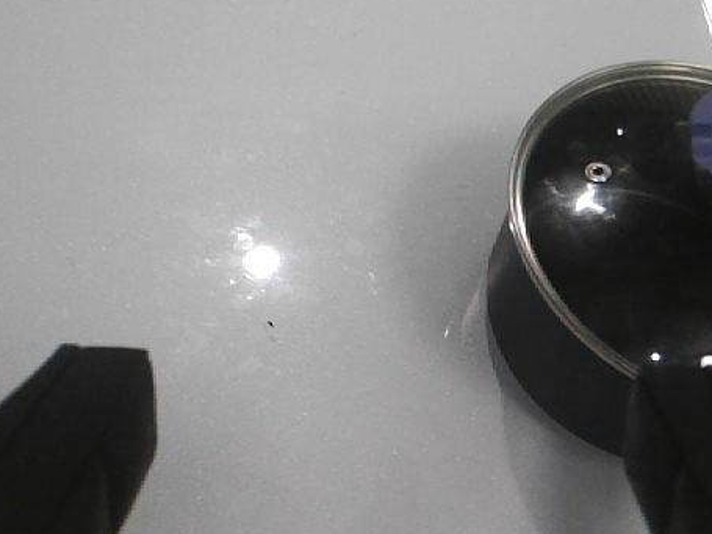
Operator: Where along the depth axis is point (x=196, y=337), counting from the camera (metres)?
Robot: roughly 0.371 metres
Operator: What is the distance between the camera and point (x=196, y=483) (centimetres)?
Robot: roughly 34.0 centimetres
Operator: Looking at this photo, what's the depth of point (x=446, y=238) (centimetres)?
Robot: roughly 40.4 centimetres
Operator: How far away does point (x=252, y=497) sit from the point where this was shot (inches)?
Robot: roughly 13.3 inches
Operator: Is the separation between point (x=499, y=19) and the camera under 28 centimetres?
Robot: no
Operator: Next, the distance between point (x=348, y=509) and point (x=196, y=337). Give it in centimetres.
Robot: roughly 10.6 centimetres
